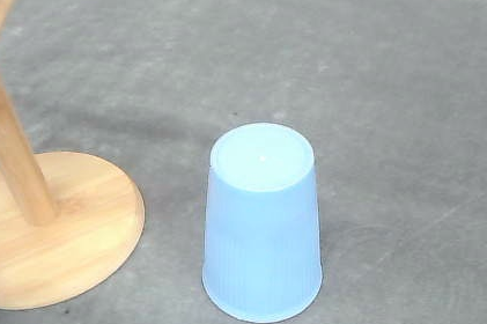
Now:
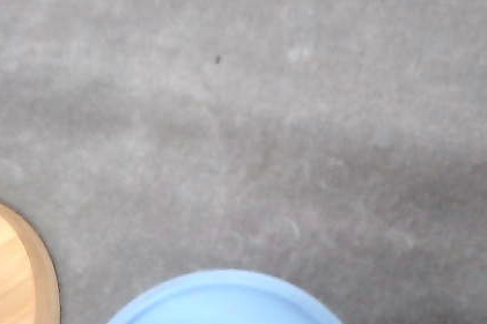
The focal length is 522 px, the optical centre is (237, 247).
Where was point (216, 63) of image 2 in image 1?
[235, 115]
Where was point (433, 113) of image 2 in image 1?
[345, 145]
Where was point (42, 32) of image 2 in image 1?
[132, 91]
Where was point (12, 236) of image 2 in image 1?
[122, 174]
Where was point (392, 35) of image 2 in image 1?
[326, 113]
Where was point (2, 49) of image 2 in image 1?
[107, 96]
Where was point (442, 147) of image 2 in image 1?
[348, 158]
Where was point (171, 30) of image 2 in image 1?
[209, 98]
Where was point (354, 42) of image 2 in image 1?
[307, 113]
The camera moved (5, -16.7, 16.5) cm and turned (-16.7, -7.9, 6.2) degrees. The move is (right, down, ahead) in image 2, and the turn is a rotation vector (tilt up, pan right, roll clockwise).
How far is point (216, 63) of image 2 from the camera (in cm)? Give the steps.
Match in image 1: (235, 115)
Lens distortion: small
With the camera's turn undone = (235, 115) rotated by (16.7, 7.9, -6.2) degrees = (287, -70)
Shift in y = -70 − 63 = -133 px
Pixels from centre = -70 − 247 = -317 px
Depth = (focal length × move down − pixels from centre × move ahead) / shift = (522 × (-16.7) − (-317) × 16.5) / (-133) = (-8717.4 − (-5230.5)) / (-133) = -3486.9 / (-133) = 26.2 cm
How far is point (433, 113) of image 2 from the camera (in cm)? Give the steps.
Match in image 1: (345, 145)
Lens distortion: small
With the camera's turn undone = (345, 145) rotated by (16.7, 7.9, -6.2) degrees = (418, -54)
Shift in y = -54 − 113 = -167 px
Pixels from centre = -54 − 247 = -301 px
Depth = (focal length × move down − pixels from centre × move ahead) / shift = (522 × (-16.7) − (-301) × 16.5) / (-167) = (-8717.4 − (-4966.5)) / (-167) = -3750.9 / (-167) = 22.5 cm
